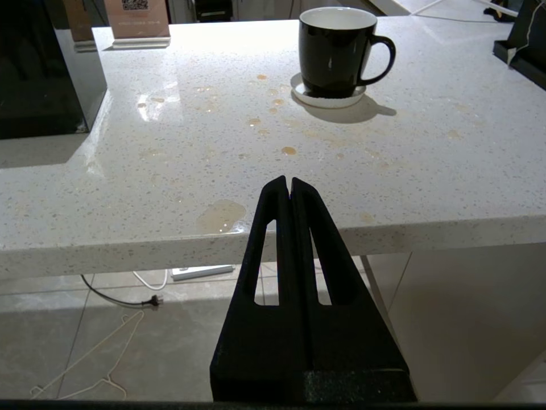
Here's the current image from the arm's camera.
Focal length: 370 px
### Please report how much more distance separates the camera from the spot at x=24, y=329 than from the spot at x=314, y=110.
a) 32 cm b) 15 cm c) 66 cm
c

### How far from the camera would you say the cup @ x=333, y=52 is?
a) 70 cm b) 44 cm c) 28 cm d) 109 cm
b

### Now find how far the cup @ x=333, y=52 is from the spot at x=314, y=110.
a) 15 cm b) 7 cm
b

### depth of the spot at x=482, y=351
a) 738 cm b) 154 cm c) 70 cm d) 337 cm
c

